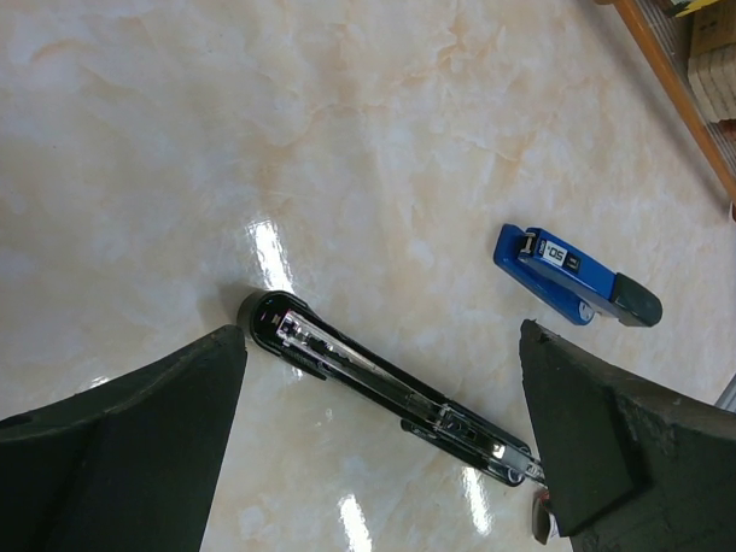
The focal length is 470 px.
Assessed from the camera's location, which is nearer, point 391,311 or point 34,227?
point 34,227

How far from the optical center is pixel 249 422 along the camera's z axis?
9.32 inches

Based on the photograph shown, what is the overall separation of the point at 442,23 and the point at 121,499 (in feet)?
1.014

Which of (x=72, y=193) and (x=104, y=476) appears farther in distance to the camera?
(x=72, y=193)

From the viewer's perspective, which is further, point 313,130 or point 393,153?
point 393,153

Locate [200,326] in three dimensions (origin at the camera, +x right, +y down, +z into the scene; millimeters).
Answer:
(-77, 23, 219)

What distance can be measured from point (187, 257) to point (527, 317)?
10.67 inches

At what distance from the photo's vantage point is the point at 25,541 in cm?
6.5

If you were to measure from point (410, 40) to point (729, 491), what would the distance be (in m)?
0.284

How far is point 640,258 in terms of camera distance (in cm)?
50.1

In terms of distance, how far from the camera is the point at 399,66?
28.0 centimetres

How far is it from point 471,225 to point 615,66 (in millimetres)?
258

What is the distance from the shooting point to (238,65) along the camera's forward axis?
0.221 metres

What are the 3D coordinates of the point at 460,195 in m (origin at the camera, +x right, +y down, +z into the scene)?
(0.063, -0.055, 0.320)

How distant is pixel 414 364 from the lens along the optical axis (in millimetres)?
304

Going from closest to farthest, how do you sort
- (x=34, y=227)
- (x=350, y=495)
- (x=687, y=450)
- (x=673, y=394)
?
(x=687, y=450), (x=673, y=394), (x=34, y=227), (x=350, y=495)

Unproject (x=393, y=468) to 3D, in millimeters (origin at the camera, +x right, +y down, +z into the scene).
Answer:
(17, 123, 300)

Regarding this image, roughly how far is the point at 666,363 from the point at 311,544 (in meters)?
0.503

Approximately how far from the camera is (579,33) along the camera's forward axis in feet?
1.305

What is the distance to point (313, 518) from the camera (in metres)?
0.264

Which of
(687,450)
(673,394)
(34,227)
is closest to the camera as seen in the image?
(687,450)

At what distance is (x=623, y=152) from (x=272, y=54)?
0.380m

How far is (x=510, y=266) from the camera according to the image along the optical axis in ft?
1.138
